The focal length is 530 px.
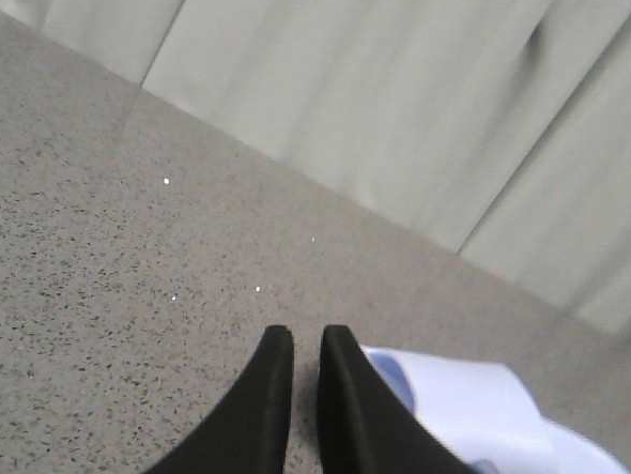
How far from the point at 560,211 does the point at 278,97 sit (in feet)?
1.240

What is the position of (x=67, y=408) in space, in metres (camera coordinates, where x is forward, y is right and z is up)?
(0.229, -0.105, -0.073)

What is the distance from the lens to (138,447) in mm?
231

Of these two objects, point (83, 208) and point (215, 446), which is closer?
point (215, 446)

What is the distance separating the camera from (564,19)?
22.51 inches

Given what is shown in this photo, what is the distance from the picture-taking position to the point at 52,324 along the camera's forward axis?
260 millimetres

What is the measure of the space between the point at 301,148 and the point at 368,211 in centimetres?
11.4

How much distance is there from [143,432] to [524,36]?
1.808 ft

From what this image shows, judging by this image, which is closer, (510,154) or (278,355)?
(278,355)

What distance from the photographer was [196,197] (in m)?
0.446

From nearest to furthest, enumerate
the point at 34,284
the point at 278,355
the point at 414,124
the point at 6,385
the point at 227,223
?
1. the point at 278,355
2. the point at 6,385
3. the point at 34,284
4. the point at 227,223
5. the point at 414,124

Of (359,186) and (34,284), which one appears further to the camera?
(359,186)

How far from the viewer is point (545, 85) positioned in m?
0.599

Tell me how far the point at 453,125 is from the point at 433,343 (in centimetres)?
28.2

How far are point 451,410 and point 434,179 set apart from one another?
0.397 metres

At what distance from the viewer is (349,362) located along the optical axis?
9.6cm

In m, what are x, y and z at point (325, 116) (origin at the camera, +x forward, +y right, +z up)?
(0.616, 0.012, 0.143)

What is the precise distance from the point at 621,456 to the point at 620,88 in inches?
15.34

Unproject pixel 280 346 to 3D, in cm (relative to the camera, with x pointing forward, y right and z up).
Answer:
(10.1, -0.7, -2.1)

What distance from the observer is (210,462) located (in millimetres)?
67

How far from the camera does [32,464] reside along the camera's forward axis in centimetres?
20.3

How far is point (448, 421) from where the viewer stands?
285 millimetres

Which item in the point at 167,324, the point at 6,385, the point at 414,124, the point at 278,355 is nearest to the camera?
the point at 278,355
